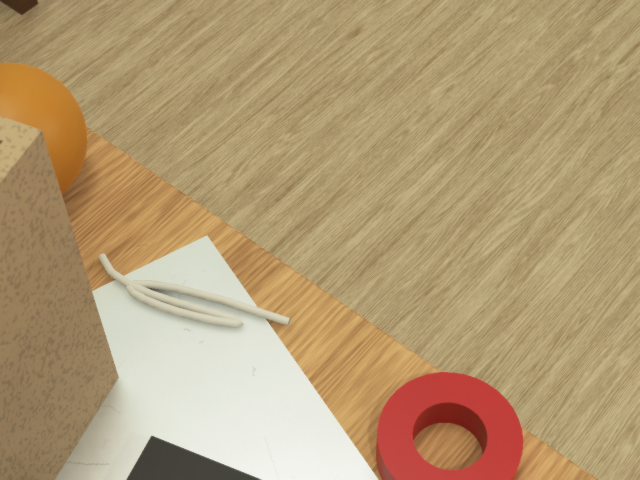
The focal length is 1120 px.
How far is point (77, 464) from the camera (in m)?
0.49
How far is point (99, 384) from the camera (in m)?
0.50
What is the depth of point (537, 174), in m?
1.72
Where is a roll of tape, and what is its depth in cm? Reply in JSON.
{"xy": [452, 407], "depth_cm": 49.3}
